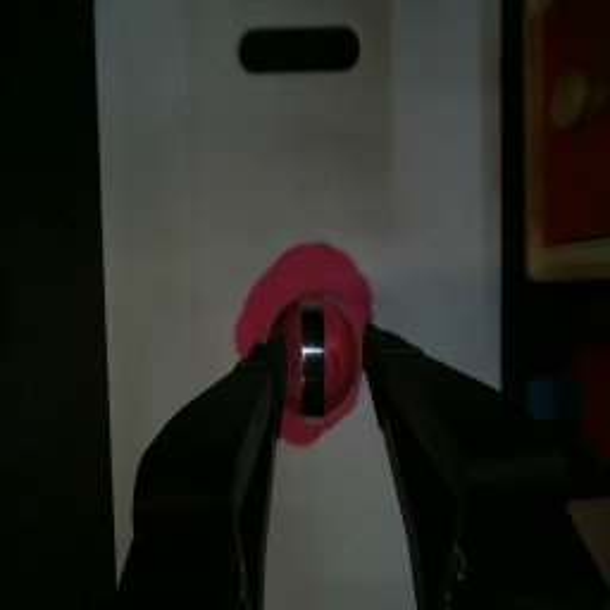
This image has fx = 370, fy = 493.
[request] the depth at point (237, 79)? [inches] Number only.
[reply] 10.1
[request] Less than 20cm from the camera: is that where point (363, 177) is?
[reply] No.
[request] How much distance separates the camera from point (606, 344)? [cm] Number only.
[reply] 23.5
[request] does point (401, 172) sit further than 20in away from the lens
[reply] No.
